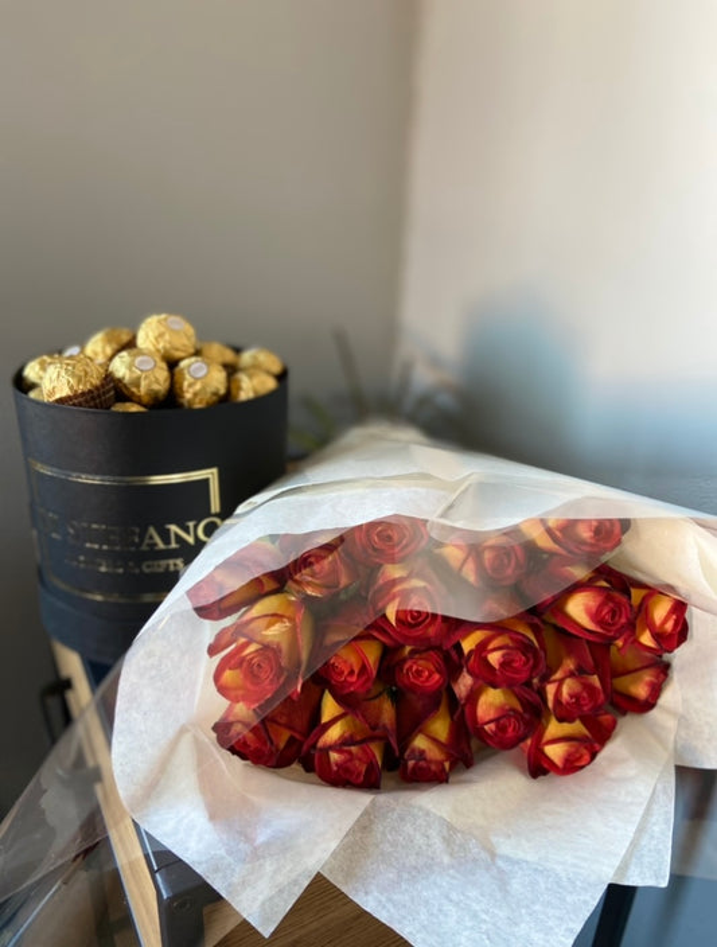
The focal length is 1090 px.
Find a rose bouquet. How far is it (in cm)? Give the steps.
Position in the image: (431, 650)
Endpoints: (209, 654), (685, 634)
Size in the image = sqrt((685 - 209)^2 + (654 - 634)^2) = 476 px
True size ≈ 25.0 cm
Depth = focal length * true size / size in the image = 1090 * 25.0 / 476 = 57.2 cm
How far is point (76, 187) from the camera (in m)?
0.862
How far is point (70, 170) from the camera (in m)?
0.853
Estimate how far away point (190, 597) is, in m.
0.580
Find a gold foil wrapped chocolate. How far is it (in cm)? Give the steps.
Position in the image: (77, 382)
Endpoints: (43, 375), (113, 390)
Size in the image = sqrt((113 - 43)^2 + (390 - 375)^2) = 72 px
True size ≈ 4.4 cm
Depth = focal length * true size / size in the image = 1090 * 4.4 / 72 = 66.6 cm
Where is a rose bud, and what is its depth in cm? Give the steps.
Position in the image: (576, 536)
Endpoints: (523, 534), (622, 536)
Size in the image = sqrt((622 - 523)^2 + (536 - 534)^2) = 99 px
True size ≈ 5.1 cm
Depth = focal length * true size / size in the image = 1090 * 5.1 / 99 = 56.2 cm
